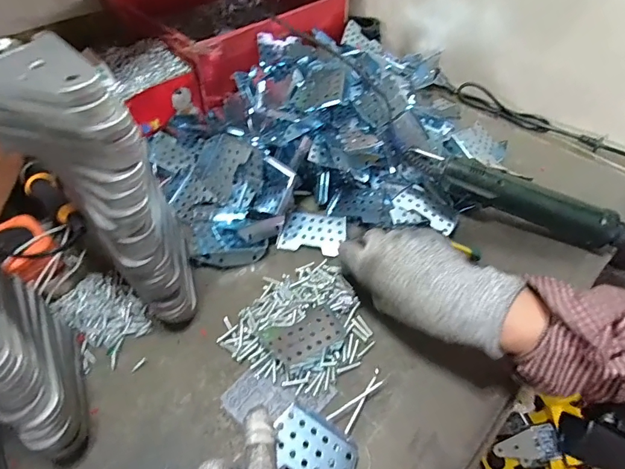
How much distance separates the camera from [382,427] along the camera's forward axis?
325 mm

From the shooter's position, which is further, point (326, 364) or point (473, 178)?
point (473, 178)

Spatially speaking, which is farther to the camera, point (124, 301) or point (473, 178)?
point (473, 178)

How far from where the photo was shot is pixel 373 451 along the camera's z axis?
314 millimetres

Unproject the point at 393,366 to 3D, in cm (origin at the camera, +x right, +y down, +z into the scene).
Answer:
(7.0, 11.4, 35.8)

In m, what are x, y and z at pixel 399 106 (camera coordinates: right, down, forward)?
(0.108, -0.158, 0.511)

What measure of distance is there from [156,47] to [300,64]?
0.208 m

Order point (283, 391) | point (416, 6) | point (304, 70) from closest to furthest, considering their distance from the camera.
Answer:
point (283, 391), point (304, 70), point (416, 6)

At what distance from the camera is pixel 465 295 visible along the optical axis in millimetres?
303

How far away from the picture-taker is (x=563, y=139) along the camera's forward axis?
57.8 cm

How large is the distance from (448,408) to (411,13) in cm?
60.7

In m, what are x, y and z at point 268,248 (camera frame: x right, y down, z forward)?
(-0.047, 0.014, 0.441)

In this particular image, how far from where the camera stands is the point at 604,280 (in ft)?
4.295

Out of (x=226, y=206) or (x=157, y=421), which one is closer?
(x=157, y=421)

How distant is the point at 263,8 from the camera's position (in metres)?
0.781

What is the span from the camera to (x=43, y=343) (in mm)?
296

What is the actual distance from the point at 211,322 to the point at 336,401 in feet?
0.440

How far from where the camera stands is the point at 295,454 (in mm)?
295

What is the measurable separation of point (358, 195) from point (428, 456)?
27.0 centimetres

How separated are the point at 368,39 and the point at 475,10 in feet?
0.543

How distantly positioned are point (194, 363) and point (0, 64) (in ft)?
0.847

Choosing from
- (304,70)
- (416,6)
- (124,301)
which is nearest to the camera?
(124,301)

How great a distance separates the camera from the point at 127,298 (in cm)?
40.0
